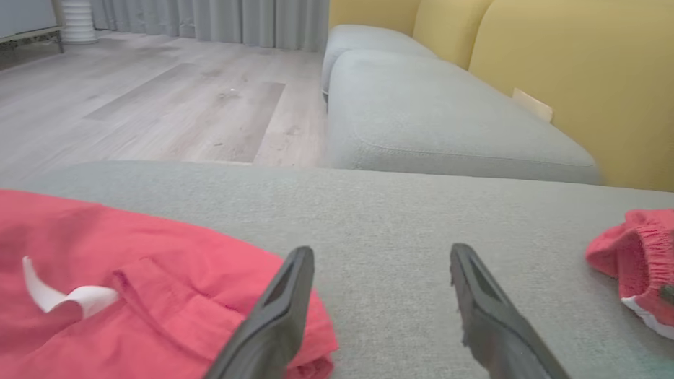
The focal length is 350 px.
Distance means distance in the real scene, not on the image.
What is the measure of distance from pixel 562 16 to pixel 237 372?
1223mm

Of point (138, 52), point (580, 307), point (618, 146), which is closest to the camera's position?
point (580, 307)

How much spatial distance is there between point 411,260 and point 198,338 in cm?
16.4

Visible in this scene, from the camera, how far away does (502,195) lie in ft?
1.33

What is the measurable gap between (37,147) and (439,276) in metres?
1.51

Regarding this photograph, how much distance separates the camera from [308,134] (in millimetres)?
1598

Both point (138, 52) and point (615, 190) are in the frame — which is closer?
point (615, 190)

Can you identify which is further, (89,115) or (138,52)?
(138,52)

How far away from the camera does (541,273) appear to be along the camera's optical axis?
272mm

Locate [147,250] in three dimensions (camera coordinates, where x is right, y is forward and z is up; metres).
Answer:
(-0.128, 0.250, -0.042)

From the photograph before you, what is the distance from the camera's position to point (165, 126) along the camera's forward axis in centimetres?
155.4

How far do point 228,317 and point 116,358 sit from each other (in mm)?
61

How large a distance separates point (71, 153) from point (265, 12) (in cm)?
269.2

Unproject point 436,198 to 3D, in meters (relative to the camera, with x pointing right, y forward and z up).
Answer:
(0.112, 0.388, -0.009)

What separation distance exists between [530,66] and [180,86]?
1.78 meters

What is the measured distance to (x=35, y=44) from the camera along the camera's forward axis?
8.955 ft

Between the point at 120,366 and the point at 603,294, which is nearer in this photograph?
the point at 120,366

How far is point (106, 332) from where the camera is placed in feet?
0.66

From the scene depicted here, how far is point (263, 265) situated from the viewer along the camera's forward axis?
9.10 inches

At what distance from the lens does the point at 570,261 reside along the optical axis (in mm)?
288

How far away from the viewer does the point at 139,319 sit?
21.0 cm

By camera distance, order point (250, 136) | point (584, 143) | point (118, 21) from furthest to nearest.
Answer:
1. point (118, 21)
2. point (250, 136)
3. point (584, 143)

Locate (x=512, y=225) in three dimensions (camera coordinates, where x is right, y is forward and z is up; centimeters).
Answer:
(17.8, 33.9, -3.6)
